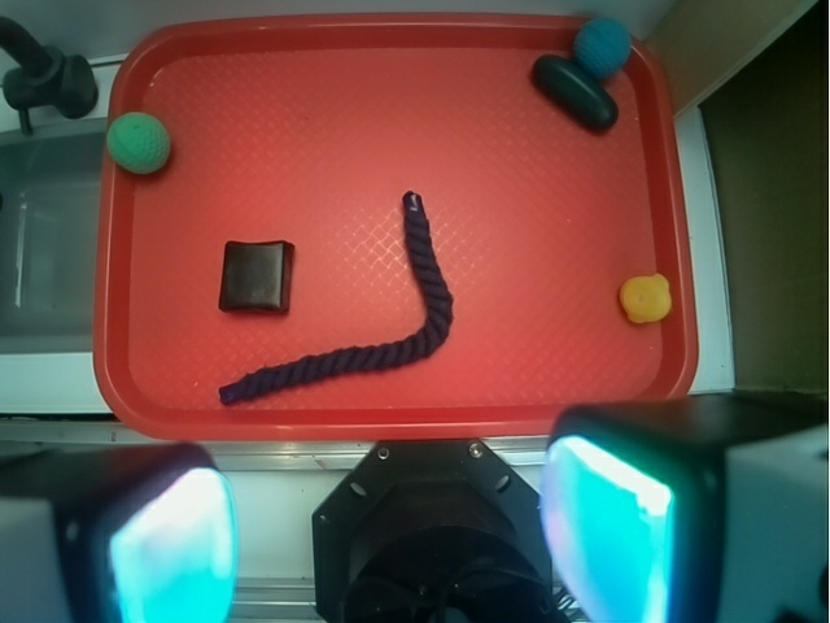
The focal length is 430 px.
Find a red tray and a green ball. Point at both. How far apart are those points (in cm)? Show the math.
Red tray: at (391, 52), depth ≈ 30.9 cm
Green ball: at (138, 140), depth ≈ 26.7 cm
Offset in the image plane ≈ 18.3 cm
Depth offset = 30.9 − 26.7 = 4.2 cm
Straight-line distance = √(offset in the image plane² + depth offset²) = √(18.3² + 4.2²) = 18.8 cm
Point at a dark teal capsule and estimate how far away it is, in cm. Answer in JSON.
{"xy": [576, 92], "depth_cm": 29.7}
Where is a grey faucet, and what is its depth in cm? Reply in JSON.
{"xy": [47, 79], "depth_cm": 27.2}
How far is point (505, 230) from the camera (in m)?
0.298
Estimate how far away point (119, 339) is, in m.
0.281
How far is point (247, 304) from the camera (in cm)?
26.7
